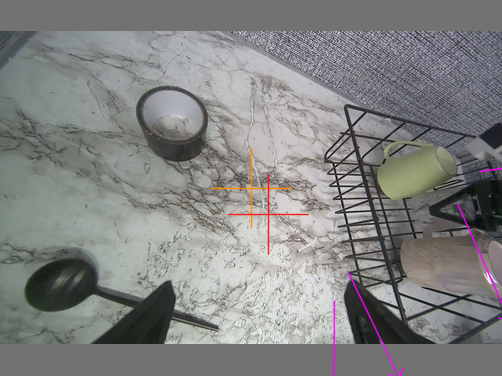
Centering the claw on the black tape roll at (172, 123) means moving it 14 centimeters left and 5 centimeters up.
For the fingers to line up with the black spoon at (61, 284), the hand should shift 21 centimeters left.
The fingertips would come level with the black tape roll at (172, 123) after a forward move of 26 centimeters.
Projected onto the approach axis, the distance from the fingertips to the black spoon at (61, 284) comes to 6 centimeters.
